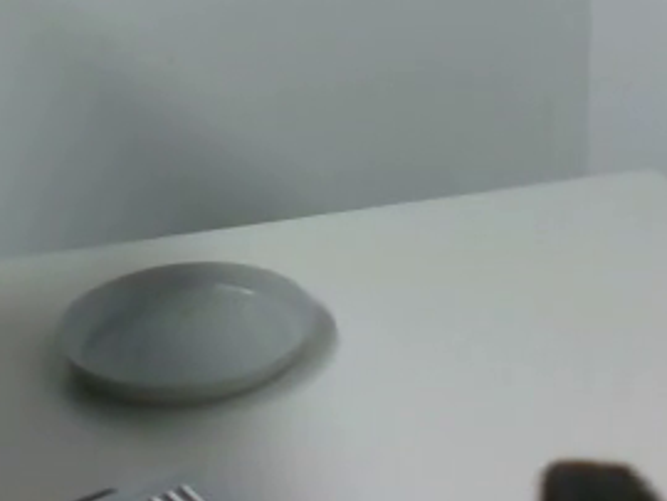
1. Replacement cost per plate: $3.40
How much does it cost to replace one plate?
$3.40
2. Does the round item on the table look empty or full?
Empty
3. Depth of the grey dish at pixel (196,327) from the viewer?
903 mm
4. How far back from the lens is the spot at (250,62)?
1062 mm
5. Check: the spot at (23,499) nearer than 400 mm to camera?
no
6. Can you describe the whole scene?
A shallow, round greyish dish sits on the left side of a plain white table, in front of a pale wall. Along the bottom edge, a dark blurry shape shows at the right and part of something with dark and light stripes shows at the left. The rest of the tabletop is bare.
7. Please tell me the depth of the spot at (599,405) as seen from the camera.
799 mm
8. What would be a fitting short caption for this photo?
Shallow dish on a white table
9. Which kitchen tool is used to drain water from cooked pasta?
A colander
